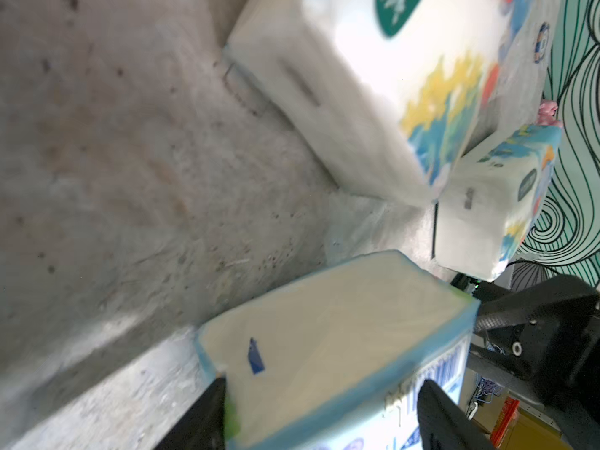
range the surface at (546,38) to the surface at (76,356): 50.6 cm.
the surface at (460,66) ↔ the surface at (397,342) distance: 9.1 cm.
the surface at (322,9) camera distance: 6.1 cm.
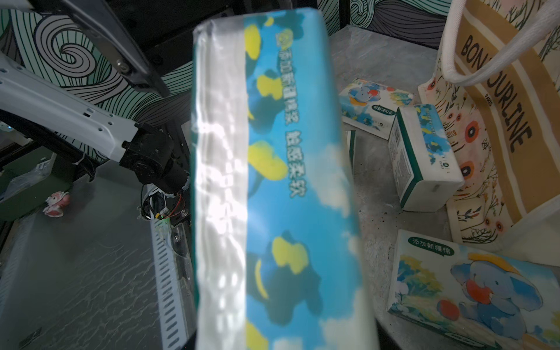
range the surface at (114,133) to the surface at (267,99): 39.0 cm.
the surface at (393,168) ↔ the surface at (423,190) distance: 9.4 cm.
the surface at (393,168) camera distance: 36.0 cm.
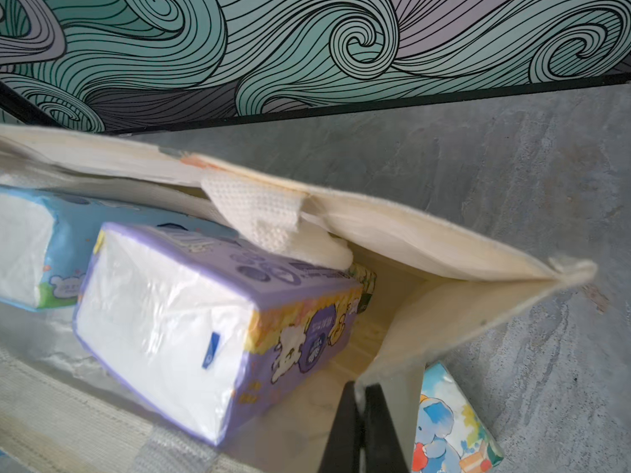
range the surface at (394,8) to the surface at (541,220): 34.9 cm.
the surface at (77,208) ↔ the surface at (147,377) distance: 7.5 cm.
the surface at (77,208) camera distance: 13.6 cm.
